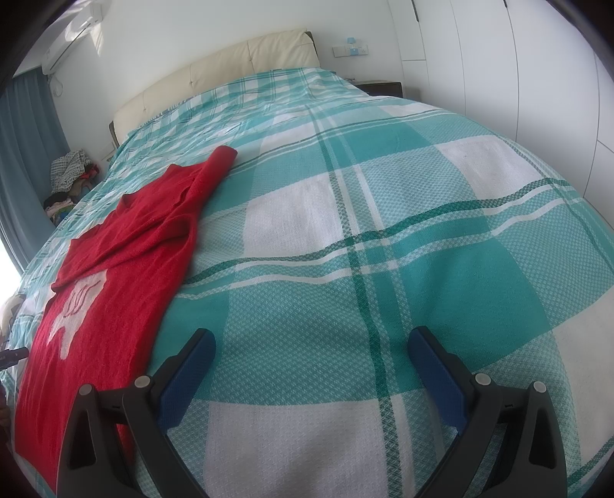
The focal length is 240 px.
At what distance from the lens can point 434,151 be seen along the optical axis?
0.527 ft

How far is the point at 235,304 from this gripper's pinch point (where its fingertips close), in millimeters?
45

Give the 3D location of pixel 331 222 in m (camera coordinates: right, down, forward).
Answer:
(0.013, -0.027, 0.152)

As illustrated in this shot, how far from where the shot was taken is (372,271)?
117 mm

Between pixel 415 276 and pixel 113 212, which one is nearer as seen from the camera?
pixel 415 276

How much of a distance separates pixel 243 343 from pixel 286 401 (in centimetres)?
3.7

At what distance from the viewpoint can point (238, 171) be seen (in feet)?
0.839

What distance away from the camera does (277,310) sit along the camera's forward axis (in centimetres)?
11.6

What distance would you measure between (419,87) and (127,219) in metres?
1.767

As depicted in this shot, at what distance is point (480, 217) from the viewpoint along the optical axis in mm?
116

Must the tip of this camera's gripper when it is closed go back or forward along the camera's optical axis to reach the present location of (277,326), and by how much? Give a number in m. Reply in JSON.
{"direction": "back", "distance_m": 0.020}

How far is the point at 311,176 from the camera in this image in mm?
193

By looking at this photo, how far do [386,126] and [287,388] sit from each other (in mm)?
250

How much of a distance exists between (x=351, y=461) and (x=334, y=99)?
621mm

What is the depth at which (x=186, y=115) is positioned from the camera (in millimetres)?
1047

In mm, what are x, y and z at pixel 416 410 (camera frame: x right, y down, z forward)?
(39, 54, 68)

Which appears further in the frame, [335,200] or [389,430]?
[335,200]

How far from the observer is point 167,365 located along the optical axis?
0.230 feet

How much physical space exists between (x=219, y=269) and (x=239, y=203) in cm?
7.9

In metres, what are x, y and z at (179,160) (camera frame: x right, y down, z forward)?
(-0.305, -0.241, 0.452)

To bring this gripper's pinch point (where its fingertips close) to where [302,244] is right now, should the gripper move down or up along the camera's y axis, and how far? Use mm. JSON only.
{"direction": "up", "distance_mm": 49}

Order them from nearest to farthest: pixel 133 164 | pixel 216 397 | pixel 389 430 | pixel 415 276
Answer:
pixel 389 430
pixel 216 397
pixel 415 276
pixel 133 164

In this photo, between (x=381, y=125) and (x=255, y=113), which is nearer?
(x=381, y=125)

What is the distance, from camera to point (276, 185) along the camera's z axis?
0.203 metres

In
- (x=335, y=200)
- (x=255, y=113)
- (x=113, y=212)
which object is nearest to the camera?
(x=335, y=200)

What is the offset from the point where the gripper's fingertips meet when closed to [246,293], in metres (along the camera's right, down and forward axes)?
(-0.038, -0.019, 0.001)

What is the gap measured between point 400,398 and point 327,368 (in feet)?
0.105
